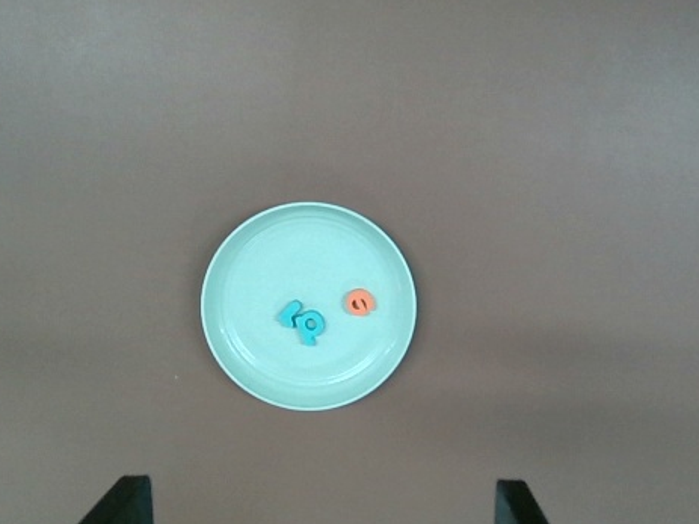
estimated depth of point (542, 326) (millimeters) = 569
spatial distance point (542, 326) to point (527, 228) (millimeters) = 99
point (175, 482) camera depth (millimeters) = 594
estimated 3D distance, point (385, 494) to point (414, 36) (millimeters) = 448
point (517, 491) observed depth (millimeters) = 136
